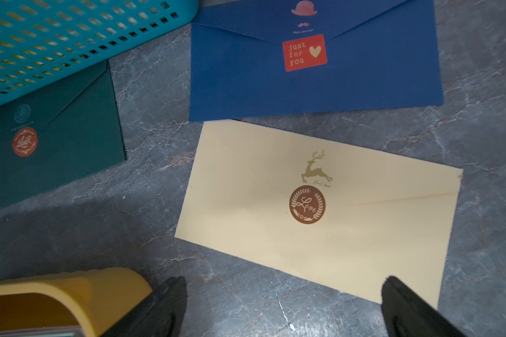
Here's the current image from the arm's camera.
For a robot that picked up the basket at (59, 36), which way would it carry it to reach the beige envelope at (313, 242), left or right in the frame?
right
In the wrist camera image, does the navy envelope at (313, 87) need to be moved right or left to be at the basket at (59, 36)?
left
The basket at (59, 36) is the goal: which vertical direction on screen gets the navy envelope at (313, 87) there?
up
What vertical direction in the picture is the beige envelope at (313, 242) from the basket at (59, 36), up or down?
down
